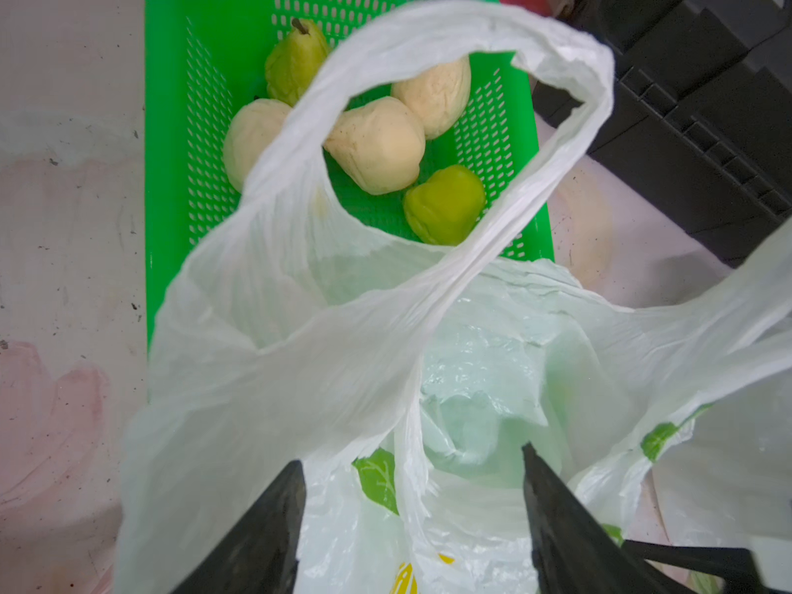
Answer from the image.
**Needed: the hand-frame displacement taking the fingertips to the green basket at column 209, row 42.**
15.0 cm left, 12.9 cm up and 23.0 cm forward in the gripper frame.

